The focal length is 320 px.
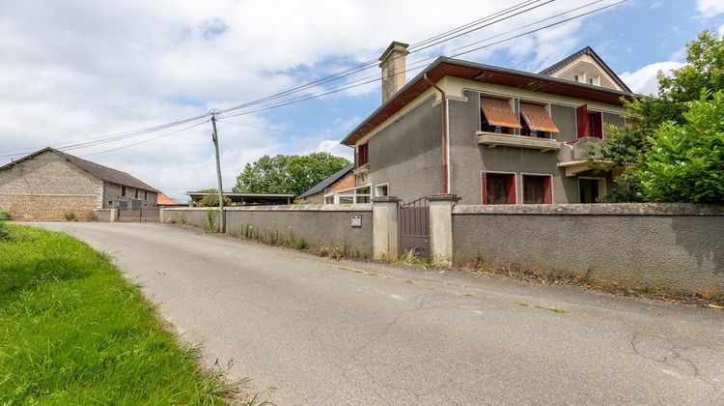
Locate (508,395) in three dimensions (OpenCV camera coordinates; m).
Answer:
(1.10, 1.45, 2.43)

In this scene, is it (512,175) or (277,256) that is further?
(512,175)

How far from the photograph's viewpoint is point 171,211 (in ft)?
75.8

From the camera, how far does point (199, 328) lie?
12.7 feet

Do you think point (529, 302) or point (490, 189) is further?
point (490, 189)

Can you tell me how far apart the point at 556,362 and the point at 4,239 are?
12294mm

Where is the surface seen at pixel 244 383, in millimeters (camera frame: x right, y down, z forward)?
(-966, 1482, 2656)

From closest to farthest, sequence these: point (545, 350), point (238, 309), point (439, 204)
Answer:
point (545, 350) < point (238, 309) < point (439, 204)

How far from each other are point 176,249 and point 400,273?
7.28m

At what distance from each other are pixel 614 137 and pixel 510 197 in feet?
10.6

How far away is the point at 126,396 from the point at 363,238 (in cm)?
662

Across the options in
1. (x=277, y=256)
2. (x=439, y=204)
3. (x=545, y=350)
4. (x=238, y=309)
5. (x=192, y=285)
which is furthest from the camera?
(x=277, y=256)

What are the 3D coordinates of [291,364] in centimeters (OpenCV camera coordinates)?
(-65, 147, 294)

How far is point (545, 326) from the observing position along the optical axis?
149 inches

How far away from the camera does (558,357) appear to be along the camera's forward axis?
3.02m

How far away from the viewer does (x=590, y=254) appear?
17.9ft

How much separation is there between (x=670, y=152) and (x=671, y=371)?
382 centimetres

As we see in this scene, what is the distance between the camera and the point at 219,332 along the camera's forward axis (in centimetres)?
374

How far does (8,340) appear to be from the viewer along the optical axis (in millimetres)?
2939

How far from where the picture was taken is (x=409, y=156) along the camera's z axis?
11.9m

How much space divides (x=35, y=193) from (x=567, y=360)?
43710mm

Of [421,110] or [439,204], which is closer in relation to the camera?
[439,204]

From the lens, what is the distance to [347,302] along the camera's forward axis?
4805 millimetres
